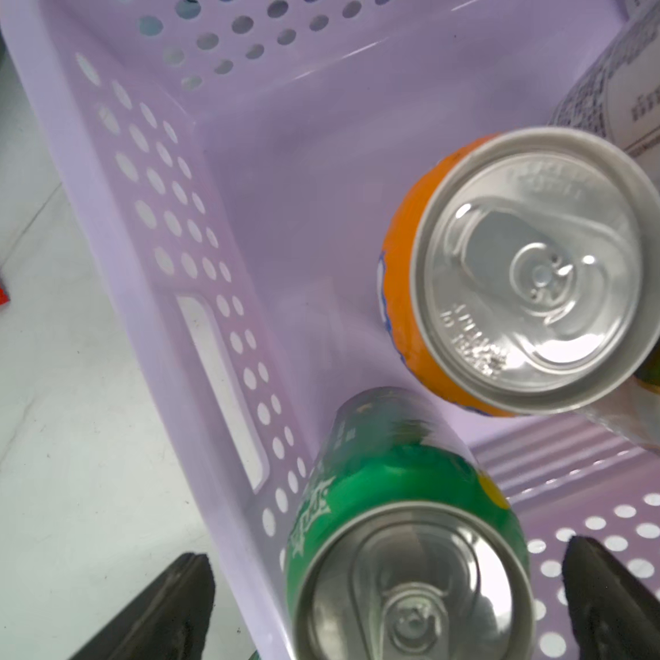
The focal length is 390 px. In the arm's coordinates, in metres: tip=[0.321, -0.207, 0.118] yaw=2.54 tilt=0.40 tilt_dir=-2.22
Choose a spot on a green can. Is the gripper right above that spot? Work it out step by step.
Green can: at (409, 597)
Spot straight below the gripper: (360, 564)
Offset right in the image ≈ 0.011 m
Offset up in the image ≈ 0.000 m
Image right, in the arm's axes = (cos(yaw), sin(yaw)) = (cos(2.54), sin(2.54)) = (-0.824, 0.566)
Image up, in the arm's axes = (-sin(yaw), cos(yaw)) = (-0.566, -0.824)
Move = offset right × image right + offset up × image up = 0.011 × (-0.824, 0.566) + 0.000 × (-0.566, -0.824) = (-0.009, 0.006) m
New position = tip + move = (0.321, -0.207) + (-0.009, 0.006) = (0.312, -0.201) m
Length of the move = √((-0.009)² + 0.006²) = 0.011 m
Lined up (within 0.02 m)? 0.011 < 0.02, so yes
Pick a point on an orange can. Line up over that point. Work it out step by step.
Orange can: at (541, 269)
Spot straight below the gripper: (360, 564)
Offset right in the image ≈ 0.037 m
Offset up in the image ≈ 0.066 m
Image right, in the arm's axes = (cos(yaw), sin(yaw)) = (cos(2.54), sin(2.54)) = (-0.824, 0.566)
Image up, in the arm's axes = (-sin(yaw), cos(yaw)) = (-0.566, -0.824)
Move = offset right × image right + offset up × image up = 0.037 × (-0.824, 0.566) + 0.066 × (-0.566, -0.824) = (-0.068, -0.033) m
New position = tip + move = (0.321, -0.207) + (-0.068, -0.033) = (0.253, -0.240) m
Length of the move = √((-0.068)² + (-0.033)²) = 0.076 m
Already lined up (within 0.02 m)? 0.076 ≥ 0.02, so no
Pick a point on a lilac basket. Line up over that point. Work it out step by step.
Lilac basket: at (164, 198)
Spot straight below the gripper: (360, 564)
Offset right in the image ≈ -0.066 m
Offset up in the image ≈ 0.096 m
Image right, in the arm's axes = (cos(yaw), sin(yaw)) = (cos(2.54), sin(2.54)) = (-0.824, 0.566)
Image up, in the arm's axes = (-sin(yaw), cos(yaw)) = (-0.566, -0.824)
Move = offset right × image right + offset up × image up = -0.066 × (-0.824, 0.566) + 0.096 × (-0.566, -0.824) = (0.000, -0.116) m
New position = tip + move = (0.321, -0.207) + (0.000, -0.116) = (0.321, -0.323) m
Length of the move = √(0.000² + (-0.116)²) = 0.116 m
Already lined up (within 0.02 m)? 0.116 ≥ 0.02, so no
